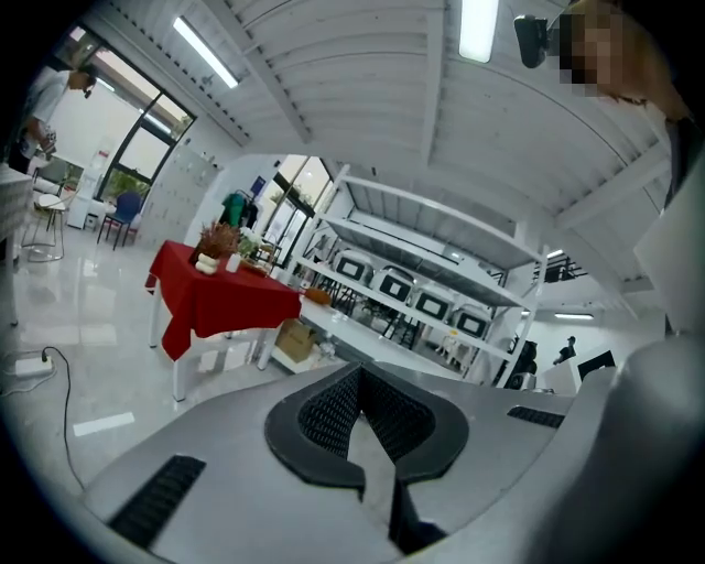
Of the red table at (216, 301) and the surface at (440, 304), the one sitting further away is the surface at (440, 304).
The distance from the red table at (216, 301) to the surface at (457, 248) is 2.07 metres.
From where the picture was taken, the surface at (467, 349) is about 3.15 metres away.
